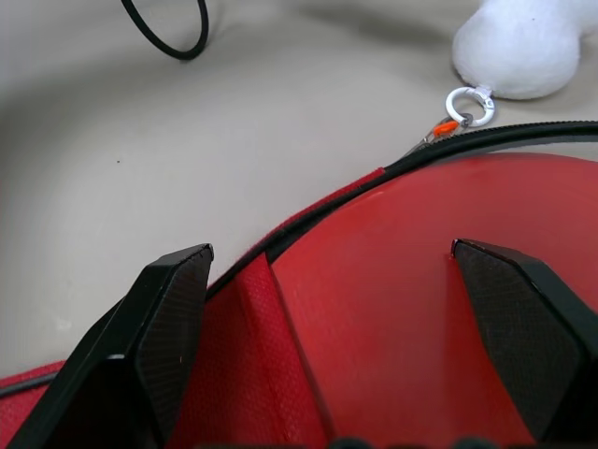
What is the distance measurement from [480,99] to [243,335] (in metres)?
0.159

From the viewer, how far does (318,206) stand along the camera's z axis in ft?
0.442

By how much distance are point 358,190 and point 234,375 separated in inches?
2.93

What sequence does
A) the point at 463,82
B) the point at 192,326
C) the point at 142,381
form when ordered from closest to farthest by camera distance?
the point at 142,381 < the point at 192,326 < the point at 463,82

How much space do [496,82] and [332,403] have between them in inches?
6.51

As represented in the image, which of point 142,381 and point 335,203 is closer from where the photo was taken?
point 142,381

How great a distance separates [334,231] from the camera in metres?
0.111

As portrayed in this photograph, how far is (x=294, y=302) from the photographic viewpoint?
0.101m

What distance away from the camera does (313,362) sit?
0.093 meters

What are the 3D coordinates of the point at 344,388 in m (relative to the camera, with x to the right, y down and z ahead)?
(0.012, 0.039, 0.088)

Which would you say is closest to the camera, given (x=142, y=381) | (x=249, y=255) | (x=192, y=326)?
(x=142, y=381)

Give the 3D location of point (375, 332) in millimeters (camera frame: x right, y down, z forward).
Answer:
(21, 28, 95)

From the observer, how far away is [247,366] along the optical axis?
0.327 ft

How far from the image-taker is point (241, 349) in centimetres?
10.3

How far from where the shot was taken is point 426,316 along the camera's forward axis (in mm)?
96

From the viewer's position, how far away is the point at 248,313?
107mm

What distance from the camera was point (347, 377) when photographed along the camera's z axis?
0.294ft

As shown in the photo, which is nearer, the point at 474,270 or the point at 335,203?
the point at 474,270

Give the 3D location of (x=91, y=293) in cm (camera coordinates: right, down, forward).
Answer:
(-8.1, 2.7, 14.6)

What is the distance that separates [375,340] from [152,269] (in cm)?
5.7
